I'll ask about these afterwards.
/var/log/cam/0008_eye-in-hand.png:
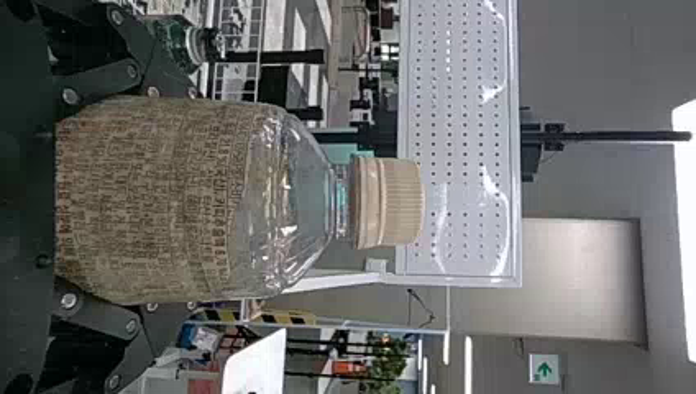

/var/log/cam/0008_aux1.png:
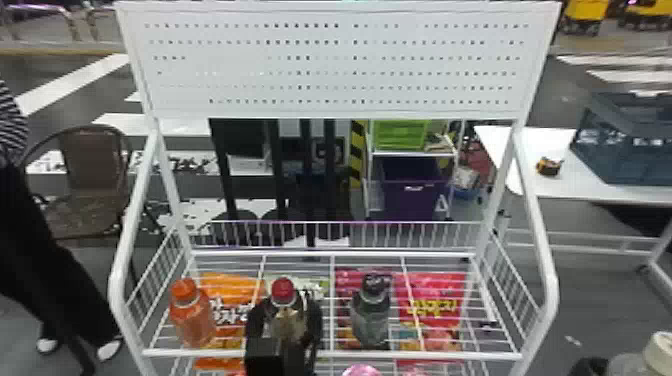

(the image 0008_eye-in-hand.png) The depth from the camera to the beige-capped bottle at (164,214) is 0.091m.
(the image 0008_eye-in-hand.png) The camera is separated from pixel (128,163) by 0.092m.
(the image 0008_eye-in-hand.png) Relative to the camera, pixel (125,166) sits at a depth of 0.092m.
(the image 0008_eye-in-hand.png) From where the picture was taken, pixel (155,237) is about 0.092m away.
